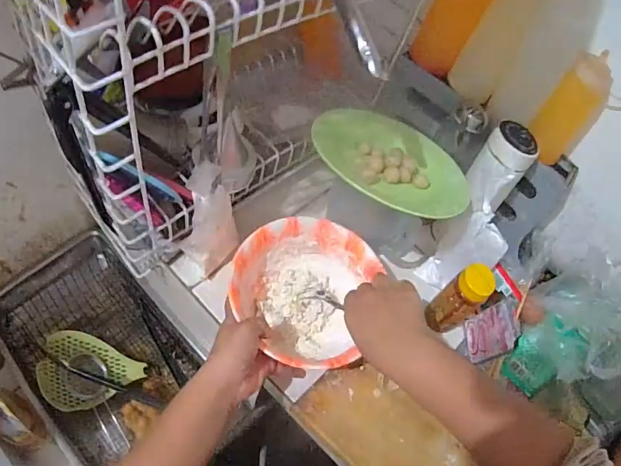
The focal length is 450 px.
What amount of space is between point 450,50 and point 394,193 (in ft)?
0.771

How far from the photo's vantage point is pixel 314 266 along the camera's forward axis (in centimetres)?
57.4

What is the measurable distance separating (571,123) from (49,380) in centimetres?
86.6

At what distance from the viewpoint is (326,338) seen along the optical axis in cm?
54.1

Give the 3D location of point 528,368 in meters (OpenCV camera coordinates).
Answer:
(0.328, 0.186, 0.580)

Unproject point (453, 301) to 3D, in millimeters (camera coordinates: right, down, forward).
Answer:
(181, 81, 536)

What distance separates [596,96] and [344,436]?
522 millimetres

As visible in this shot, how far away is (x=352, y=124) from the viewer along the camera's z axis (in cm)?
54.5

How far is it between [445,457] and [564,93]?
467 mm

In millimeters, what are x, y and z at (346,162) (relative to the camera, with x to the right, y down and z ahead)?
(42, -80, 502)

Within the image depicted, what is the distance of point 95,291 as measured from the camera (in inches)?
29.32

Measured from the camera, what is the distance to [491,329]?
0.553m

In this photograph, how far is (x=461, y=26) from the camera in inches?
20.68

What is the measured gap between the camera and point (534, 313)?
58.7 centimetres

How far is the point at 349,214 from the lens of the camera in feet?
2.055

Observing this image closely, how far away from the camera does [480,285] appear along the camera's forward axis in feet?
1.691

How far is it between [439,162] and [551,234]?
10.16 inches
